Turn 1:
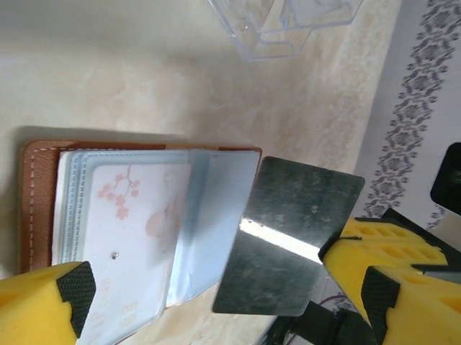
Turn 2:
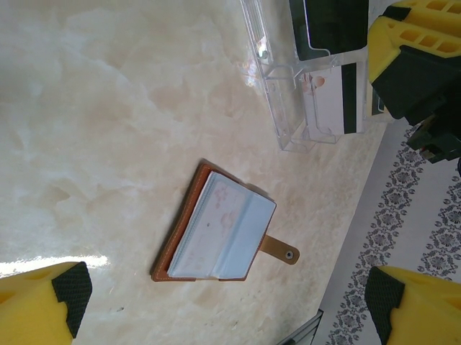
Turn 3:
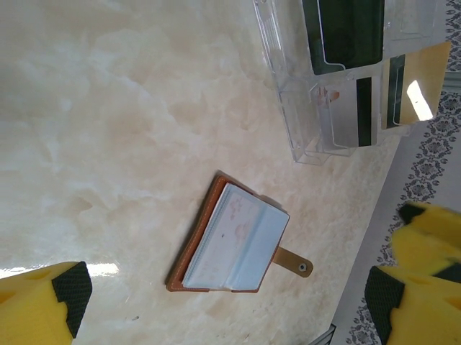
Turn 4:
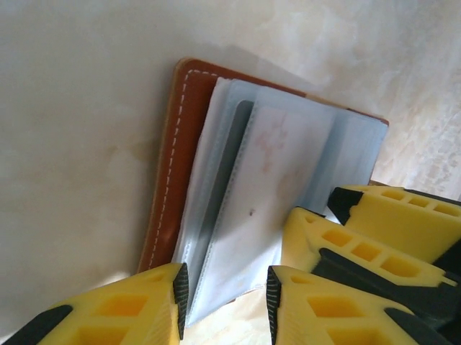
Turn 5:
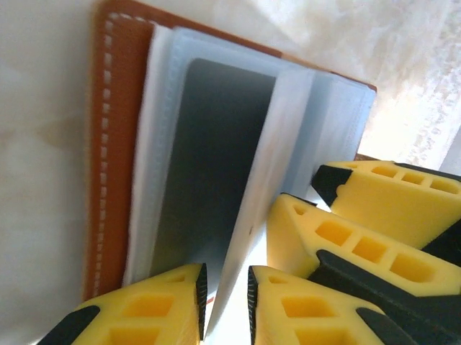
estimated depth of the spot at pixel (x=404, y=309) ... 6.6cm
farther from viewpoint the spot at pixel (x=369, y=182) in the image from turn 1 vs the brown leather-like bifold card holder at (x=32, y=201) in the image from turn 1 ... The spot at pixel (x=369, y=182) in the image from turn 1
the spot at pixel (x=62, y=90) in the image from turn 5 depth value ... 5.7cm
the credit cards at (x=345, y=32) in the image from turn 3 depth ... 22.5cm
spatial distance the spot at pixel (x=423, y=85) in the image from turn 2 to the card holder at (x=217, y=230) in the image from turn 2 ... 19.1cm
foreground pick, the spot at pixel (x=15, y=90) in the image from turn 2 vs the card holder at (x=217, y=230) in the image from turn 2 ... The spot at pixel (x=15, y=90) in the image from turn 2
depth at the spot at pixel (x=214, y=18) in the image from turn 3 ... 19.3cm
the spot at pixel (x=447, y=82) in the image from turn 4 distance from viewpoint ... 23.2cm
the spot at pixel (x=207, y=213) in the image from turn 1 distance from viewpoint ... 16.8cm
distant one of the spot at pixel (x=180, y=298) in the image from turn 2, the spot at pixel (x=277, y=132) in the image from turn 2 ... The spot at pixel (x=277, y=132) in the image from turn 2
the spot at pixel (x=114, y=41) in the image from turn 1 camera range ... 10.2cm
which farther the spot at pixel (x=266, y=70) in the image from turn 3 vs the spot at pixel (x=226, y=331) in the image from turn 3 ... The spot at pixel (x=226, y=331) in the image from turn 3
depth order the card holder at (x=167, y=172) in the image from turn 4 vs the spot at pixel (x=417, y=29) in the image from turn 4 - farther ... The spot at pixel (x=417, y=29) in the image from turn 4
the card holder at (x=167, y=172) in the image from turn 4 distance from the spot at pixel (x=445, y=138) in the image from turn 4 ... 33.5cm
